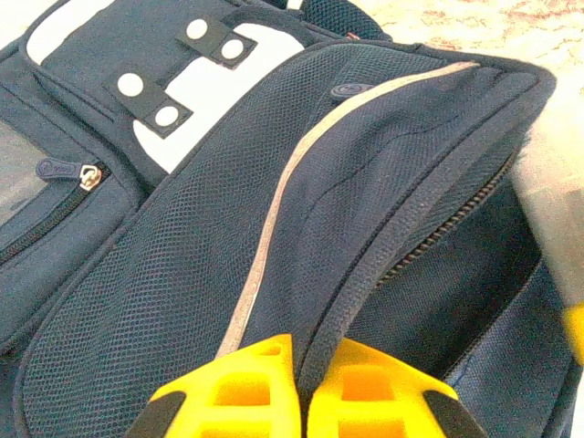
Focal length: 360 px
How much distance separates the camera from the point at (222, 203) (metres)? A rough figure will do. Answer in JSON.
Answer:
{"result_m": 0.14}
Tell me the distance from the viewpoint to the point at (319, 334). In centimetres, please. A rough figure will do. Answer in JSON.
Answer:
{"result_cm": 7}
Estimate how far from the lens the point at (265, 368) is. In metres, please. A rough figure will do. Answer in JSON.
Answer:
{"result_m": 0.07}
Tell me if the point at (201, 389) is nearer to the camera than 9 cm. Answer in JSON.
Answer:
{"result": true}
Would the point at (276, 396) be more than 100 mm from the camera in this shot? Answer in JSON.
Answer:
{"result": false}
